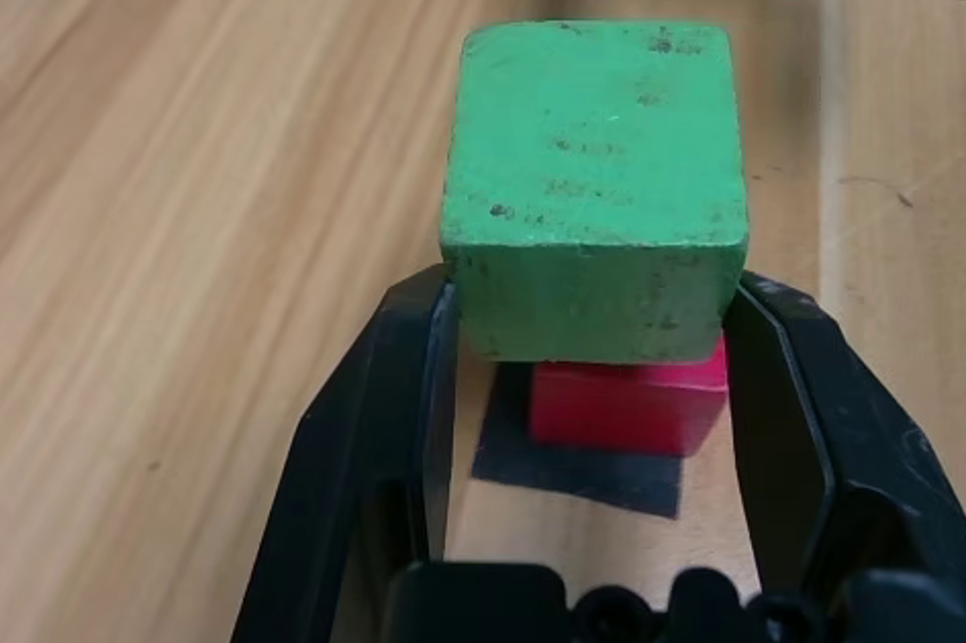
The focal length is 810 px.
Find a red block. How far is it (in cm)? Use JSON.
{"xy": [603, 407], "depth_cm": 17.3}
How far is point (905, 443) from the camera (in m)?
0.08
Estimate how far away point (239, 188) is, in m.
0.23
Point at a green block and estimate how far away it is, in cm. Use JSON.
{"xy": [593, 205], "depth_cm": 10.5}
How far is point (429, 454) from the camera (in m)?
0.08
